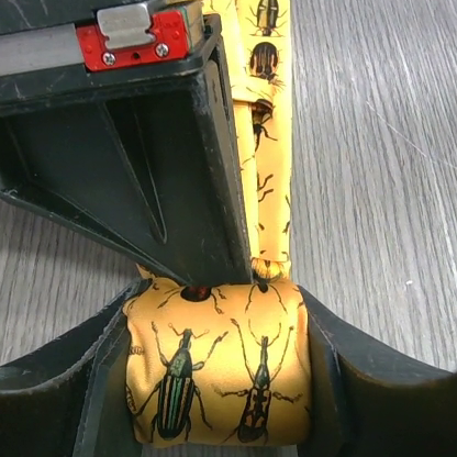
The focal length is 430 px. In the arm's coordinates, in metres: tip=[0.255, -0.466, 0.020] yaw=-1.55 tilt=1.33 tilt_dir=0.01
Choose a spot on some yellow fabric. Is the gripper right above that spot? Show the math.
Yellow fabric: pixel (230, 320)
Where the gripper would land: (219, 293)
Error right in the picture ≈ 0.002 m
Error up in the picture ≈ -0.020 m
Picture right, in the arm's axes = (cos(yaw), sin(yaw)) = (cos(-1.55), sin(-1.55)) = (0.021, -1.000)
Picture up, in the arm's axes = (-sin(yaw), cos(yaw)) = (1.000, 0.021)
Move = error right * picture right + error up * picture up = 0.002 * (0.021, -1.000) + (-0.020) * (1.000, 0.021) = (-0.020, -0.002) m
Goal = tip + move = (0.255, -0.466) + (-0.020, -0.002) = (0.235, -0.468) m
Length of the move = sqrt((-0.020)^2 + (-0.002)^2) = 0.02010 m
Lined up (within 0.02 m)? 0.02010 >= 0.02, so no
